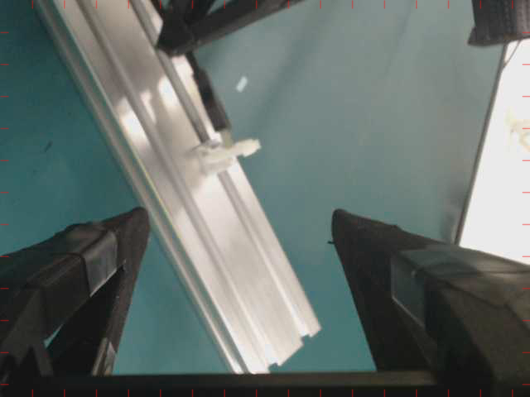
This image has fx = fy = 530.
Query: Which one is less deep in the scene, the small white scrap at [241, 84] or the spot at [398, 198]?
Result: The small white scrap at [241, 84]
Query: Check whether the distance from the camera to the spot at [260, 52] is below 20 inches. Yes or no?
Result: Yes
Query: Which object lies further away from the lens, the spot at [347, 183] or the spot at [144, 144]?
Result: The spot at [347, 183]
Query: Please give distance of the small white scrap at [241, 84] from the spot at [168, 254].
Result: Roughly 5.2 inches
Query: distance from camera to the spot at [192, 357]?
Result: Roughly 12.6 inches
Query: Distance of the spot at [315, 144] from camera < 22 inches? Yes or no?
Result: Yes
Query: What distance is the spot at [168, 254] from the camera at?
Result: Roughly 12.4 inches
